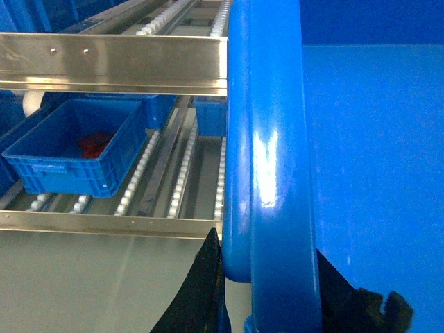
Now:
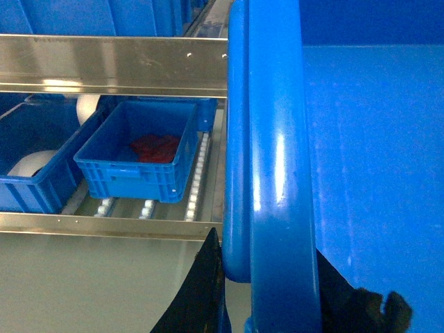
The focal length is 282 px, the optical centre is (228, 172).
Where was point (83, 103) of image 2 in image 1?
[28, 100]
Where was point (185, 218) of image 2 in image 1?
[115, 212]
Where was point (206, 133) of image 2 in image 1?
[157, 131]
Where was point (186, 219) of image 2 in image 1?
[115, 214]
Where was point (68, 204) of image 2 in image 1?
[2, 199]
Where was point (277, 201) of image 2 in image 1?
moved
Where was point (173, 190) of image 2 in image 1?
[104, 185]
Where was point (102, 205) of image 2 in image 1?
[37, 200]
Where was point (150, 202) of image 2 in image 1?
[84, 197]
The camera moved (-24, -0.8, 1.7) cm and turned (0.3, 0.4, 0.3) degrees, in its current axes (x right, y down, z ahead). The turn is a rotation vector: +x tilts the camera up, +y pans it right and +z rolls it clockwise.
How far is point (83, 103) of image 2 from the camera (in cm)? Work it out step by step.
Same point in image 1: (28, 100)
Lens distortion: small
With the camera's turn undone = (28, 100) rotated by (-0.3, -0.4, -0.3) degrees = (25, 102)
Disparity in x = 25 - 83 = -58 px
Pixels from centre = 25 - 228 = -203 px
Depth = (focal length * move right - pixels from centre * move ahead) / disparity = (282 * (-24) - (-203) * 1.7) / (-58) = (-6768 - (-345.1)) / (-58) = -6422.9 / (-58) = 110.7 cm
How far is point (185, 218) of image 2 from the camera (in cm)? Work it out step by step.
Same point in image 1: (115, 212)
Lens distortion: small
With the camera's turn undone = (115, 212) rotated by (-0.3, -0.4, -0.3) degrees = (113, 214)
Disparity in x = 113 - 185 = -72 px
Pixels from centre = 113 - 228 = -115 px
Depth = (focal length * move right - pixels from centre * move ahead) / disparity = (282 * (-24) - (-115) * 1.7) / (-72) = (-6768 - (-195.5)) / (-72) = -6572.5 / (-72) = 91.3 cm
